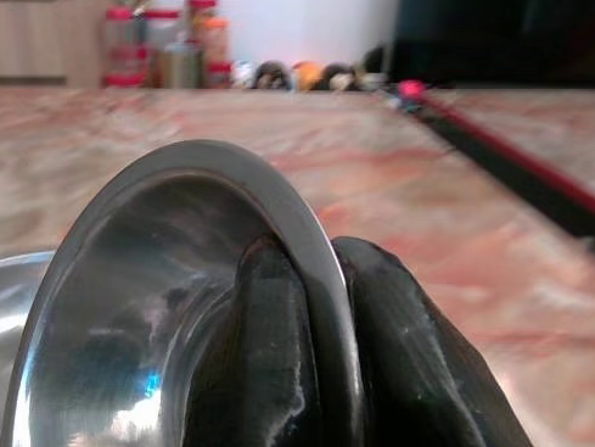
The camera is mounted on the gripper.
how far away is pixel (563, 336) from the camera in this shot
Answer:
13in
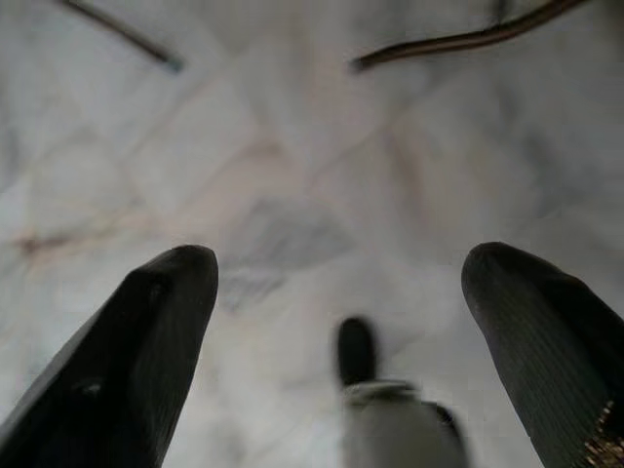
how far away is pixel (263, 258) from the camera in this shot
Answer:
27in
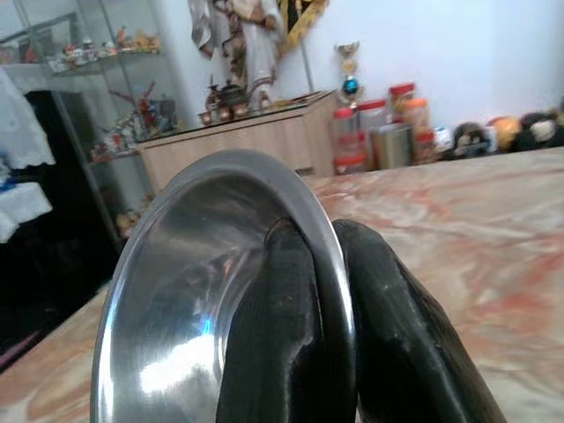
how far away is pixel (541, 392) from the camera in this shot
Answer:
10in
